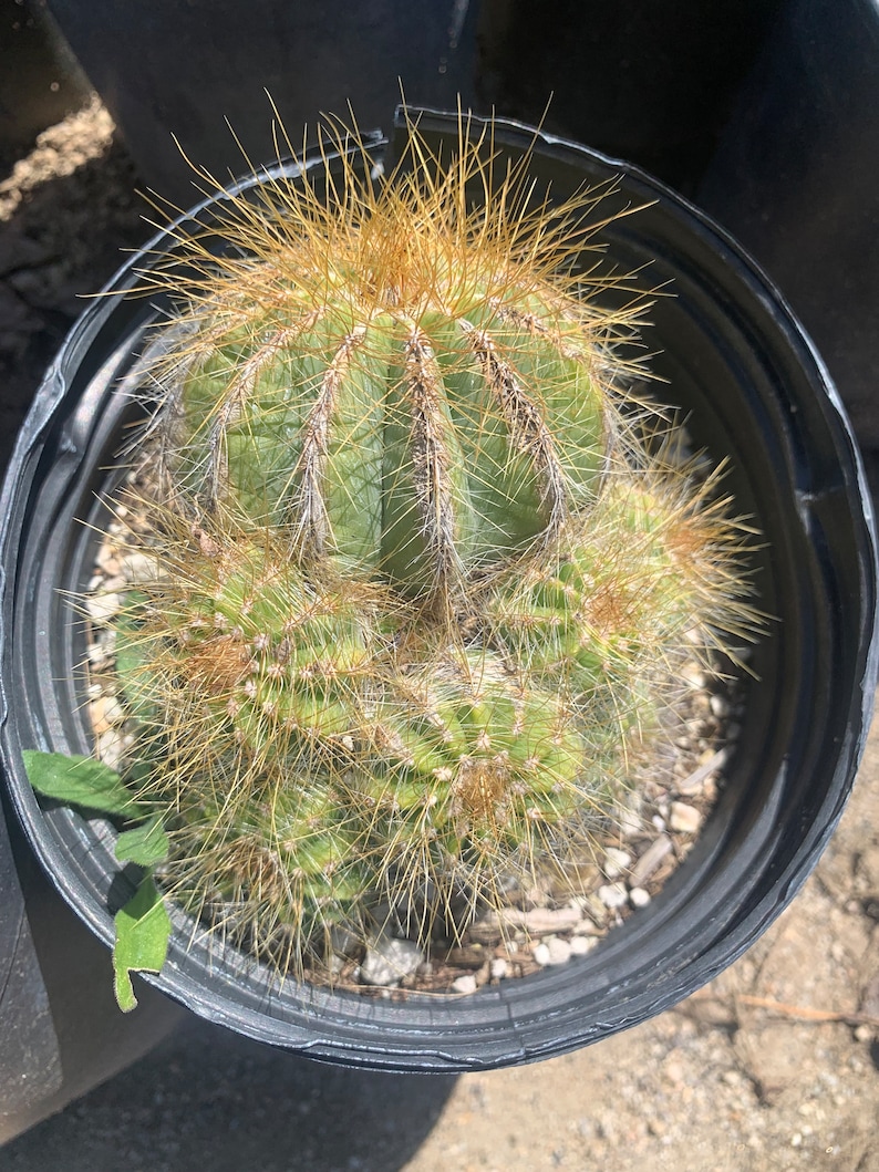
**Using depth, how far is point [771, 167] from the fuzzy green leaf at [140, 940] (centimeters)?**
~30.8 centimeters

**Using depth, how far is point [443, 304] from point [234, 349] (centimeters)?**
~5.2 centimeters

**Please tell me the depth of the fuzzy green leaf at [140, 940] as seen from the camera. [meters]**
Somewhere near 0.283 meters.

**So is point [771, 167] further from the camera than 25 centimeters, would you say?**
yes

